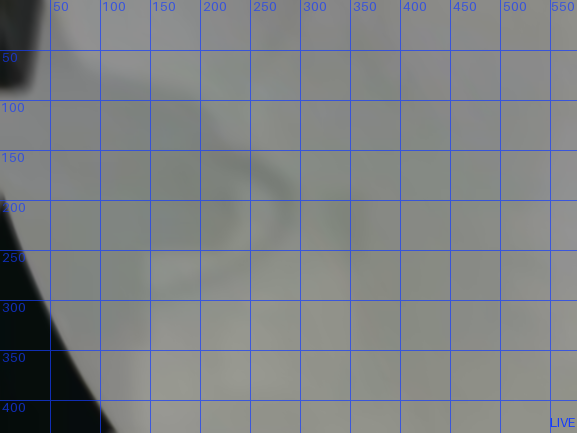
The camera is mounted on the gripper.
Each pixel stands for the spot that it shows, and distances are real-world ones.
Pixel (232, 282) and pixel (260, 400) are 5.9 cm apart.
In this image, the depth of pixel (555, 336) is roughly 41.1 cm.
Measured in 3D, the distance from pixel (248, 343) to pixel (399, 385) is 7.5 cm.
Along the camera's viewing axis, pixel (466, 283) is 38.9 cm out.
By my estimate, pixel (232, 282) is 36.2 cm from the camera.
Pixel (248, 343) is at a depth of 37.4 cm.
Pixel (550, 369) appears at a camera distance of 41.7 cm.
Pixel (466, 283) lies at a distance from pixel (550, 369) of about 6.7 cm.
